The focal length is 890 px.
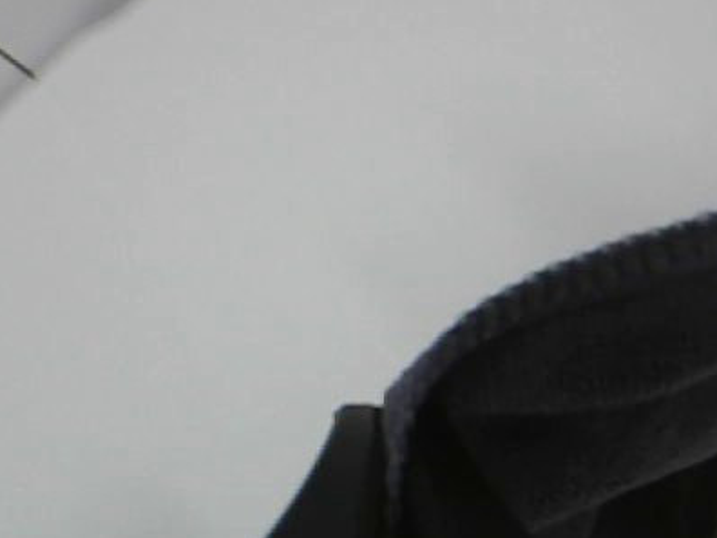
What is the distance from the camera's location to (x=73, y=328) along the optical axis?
541mm

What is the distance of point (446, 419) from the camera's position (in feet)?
0.371

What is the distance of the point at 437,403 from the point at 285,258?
0.366 metres

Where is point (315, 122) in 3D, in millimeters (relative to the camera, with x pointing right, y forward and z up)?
(-25, 518, 85)

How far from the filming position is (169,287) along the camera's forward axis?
51.3 cm

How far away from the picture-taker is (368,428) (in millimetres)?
109

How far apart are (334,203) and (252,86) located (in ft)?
0.438

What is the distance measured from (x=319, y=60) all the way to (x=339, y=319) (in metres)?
0.188

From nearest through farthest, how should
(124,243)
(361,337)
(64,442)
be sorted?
(361,337)
(64,442)
(124,243)

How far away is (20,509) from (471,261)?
277 millimetres

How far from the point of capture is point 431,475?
96 mm

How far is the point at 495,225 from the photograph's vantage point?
413 mm

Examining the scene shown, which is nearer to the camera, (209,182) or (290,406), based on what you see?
(290,406)

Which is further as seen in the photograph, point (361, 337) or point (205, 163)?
point (205, 163)

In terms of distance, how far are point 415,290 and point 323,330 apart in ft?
0.170

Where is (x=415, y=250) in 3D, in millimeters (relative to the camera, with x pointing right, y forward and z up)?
(28, 431, 9)

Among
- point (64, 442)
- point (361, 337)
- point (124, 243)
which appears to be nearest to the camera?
point (361, 337)

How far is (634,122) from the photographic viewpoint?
409 mm

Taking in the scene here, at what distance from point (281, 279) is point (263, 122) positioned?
0.122m

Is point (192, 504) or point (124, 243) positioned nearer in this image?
point (192, 504)

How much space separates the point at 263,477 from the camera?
16.62 inches

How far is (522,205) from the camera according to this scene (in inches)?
16.18

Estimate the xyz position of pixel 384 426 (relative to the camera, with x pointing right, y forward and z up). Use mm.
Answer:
(3, 109, -19)
